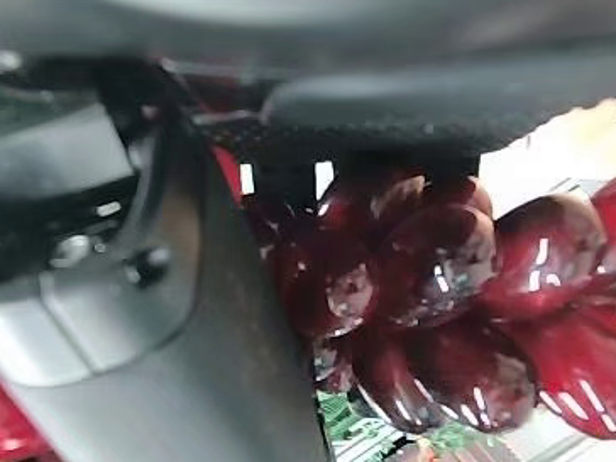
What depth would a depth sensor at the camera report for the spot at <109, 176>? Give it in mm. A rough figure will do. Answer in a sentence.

Its depth is about 58 millimetres.

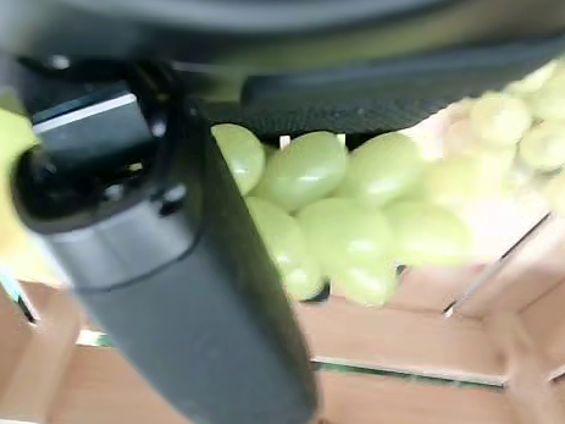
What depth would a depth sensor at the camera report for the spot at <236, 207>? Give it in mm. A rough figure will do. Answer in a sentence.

Its depth is about 61 millimetres.

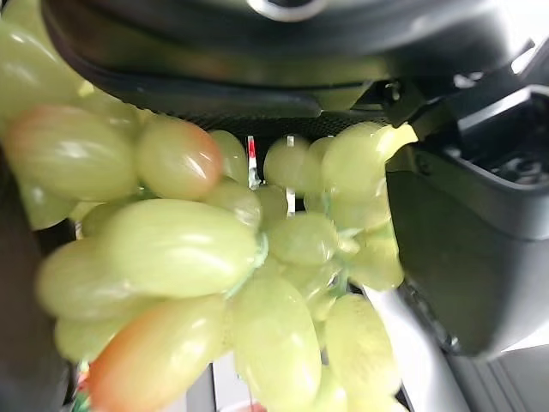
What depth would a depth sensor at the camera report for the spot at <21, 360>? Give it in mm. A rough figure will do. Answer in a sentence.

Its depth is about 86 millimetres.

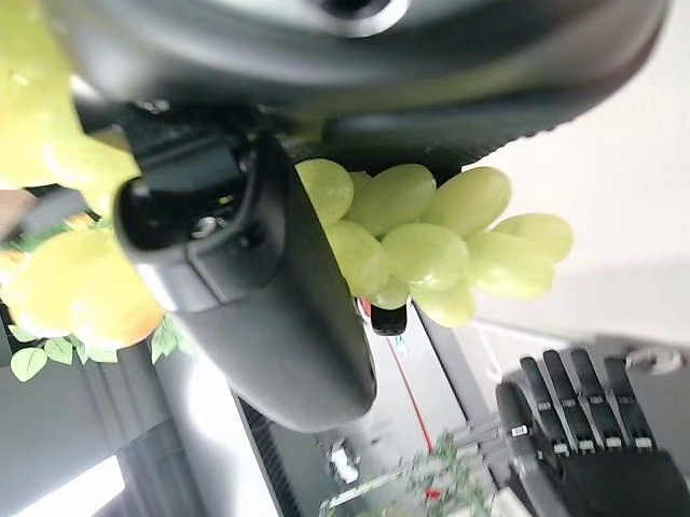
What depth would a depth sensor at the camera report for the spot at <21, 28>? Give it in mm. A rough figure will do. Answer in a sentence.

Its depth is about 63 millimetres.

